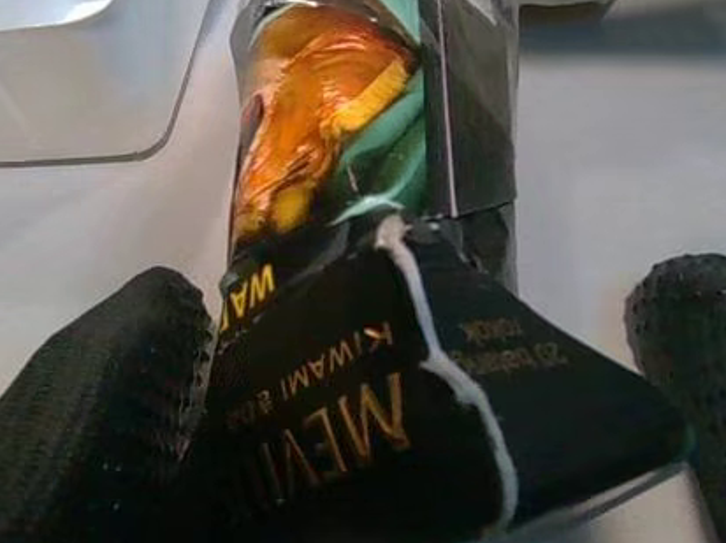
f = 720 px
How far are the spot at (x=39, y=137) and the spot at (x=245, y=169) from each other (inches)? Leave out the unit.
2.5
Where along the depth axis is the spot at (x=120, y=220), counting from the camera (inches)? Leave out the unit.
5.0
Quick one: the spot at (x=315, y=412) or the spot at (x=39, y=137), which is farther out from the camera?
spot at (x=39, y=137)
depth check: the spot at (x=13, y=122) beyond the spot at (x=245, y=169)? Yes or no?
Yes.
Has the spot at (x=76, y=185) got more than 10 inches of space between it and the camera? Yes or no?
No.
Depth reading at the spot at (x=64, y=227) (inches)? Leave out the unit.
5.0
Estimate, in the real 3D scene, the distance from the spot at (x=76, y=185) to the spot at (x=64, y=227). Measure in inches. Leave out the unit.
0.4
